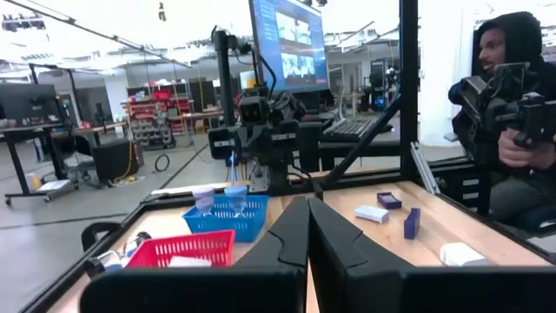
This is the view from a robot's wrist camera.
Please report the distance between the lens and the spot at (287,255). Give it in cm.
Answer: 6.2 centimeters.
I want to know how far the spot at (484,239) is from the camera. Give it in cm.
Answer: 43.5 centimeters.
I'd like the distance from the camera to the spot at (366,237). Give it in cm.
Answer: 7.2 centimeters.
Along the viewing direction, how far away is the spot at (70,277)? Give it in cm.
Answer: 42.5 centimeters.
